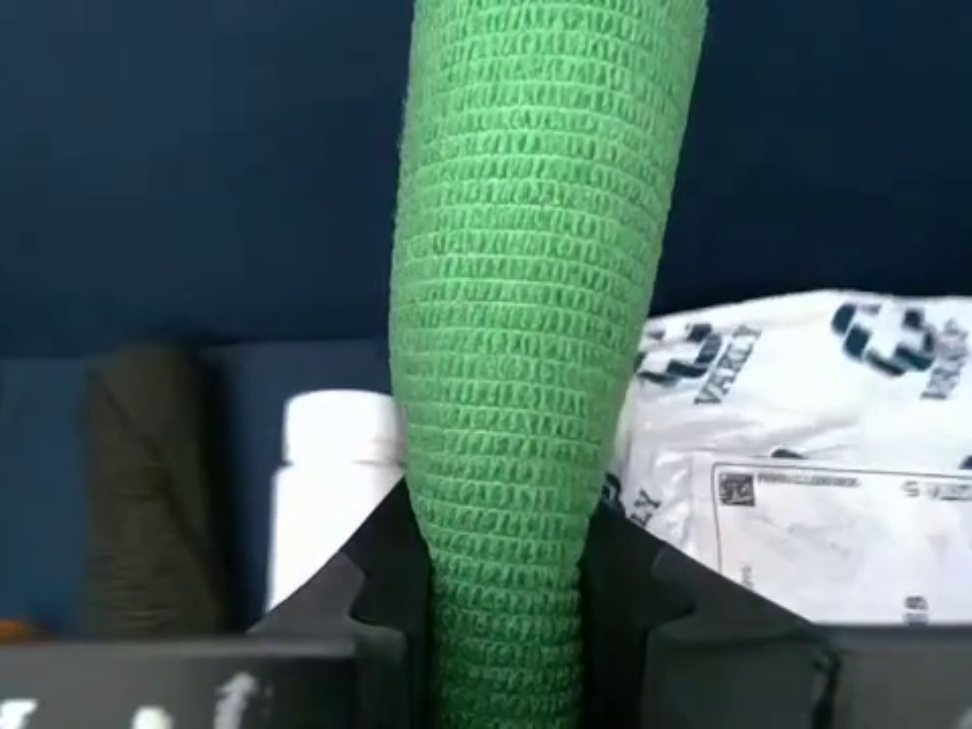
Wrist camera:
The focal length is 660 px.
(1) In a left-right mirrored copy of the photo, which side of the dark olive roll seen at x=144, y=505 is the green wrap roll seen at x=539, y=347 on, left or right?
Solution: left
(2) Which is nearer to bumping into the bottom border of the picture: the green wrap roll seen at x=539, y=347 or the dark olive roll seen at x=144, y=505?
Solution: the dark olive roll
(3) Suppose a calibration error shifted a marker from the green wrap roll seen at x=539, y=347 to the dark olive roll seen at x=144, y=505. In which direction is the shift, left or right?
Solution: left
